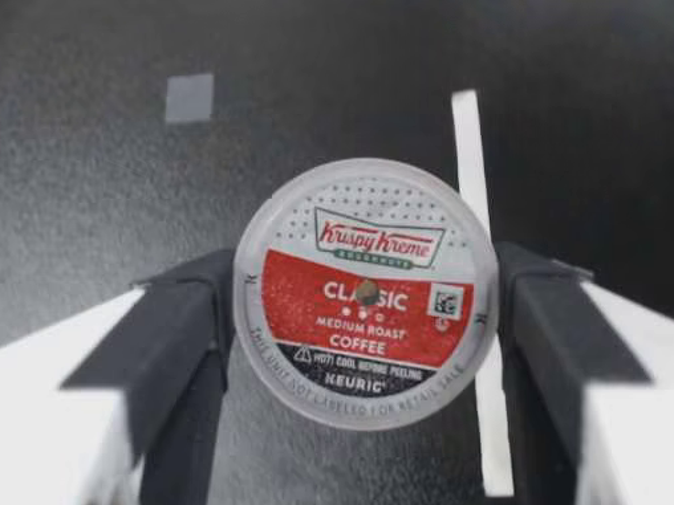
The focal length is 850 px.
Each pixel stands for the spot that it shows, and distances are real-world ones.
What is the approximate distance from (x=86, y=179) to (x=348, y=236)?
0.749ft

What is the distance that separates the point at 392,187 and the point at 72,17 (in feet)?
0.939

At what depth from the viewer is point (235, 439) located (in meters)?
0.271

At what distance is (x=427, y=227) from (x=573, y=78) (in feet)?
0.704

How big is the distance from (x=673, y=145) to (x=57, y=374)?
0.265 meters

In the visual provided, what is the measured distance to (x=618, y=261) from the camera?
0.279 metres

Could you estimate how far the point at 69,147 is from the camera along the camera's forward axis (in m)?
0.335

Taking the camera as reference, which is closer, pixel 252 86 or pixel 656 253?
pixel 656 253

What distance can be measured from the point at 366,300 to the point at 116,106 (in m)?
0.247

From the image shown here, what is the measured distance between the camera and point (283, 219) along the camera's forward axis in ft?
0.404

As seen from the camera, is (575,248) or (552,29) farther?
(552,29)

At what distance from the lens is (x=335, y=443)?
10.47 inches

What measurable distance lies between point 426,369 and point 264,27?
255mm

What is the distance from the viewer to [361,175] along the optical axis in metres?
0.123

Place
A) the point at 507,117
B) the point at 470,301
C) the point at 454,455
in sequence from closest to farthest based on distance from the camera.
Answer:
the point at 470,301, the point at 454,455, the point at 507,117

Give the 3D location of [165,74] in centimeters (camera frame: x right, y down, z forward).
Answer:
(-6.9, -7.2, 34.4)

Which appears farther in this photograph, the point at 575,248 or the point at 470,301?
the point at 575,248

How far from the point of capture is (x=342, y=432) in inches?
10.51

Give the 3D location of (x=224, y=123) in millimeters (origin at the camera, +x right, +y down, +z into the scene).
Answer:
(-43, -50, 328)

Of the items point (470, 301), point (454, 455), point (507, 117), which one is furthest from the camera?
point (507, 117)

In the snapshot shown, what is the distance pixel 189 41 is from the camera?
34.9 cm

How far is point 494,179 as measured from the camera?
0.299 meters

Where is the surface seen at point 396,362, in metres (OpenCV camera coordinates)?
(0.008, 0.016, 0.119)
